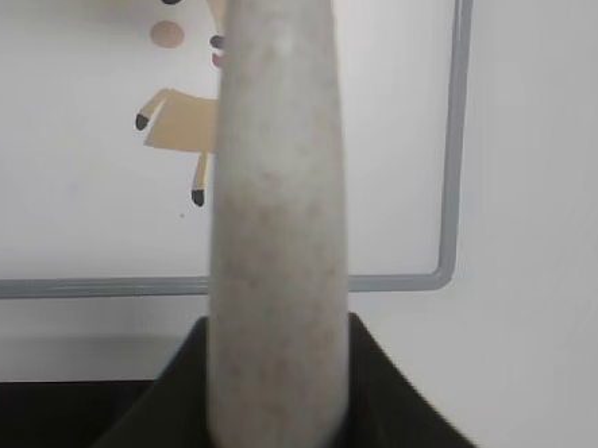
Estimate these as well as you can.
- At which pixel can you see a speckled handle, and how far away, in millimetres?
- [272, 190], 76 mm
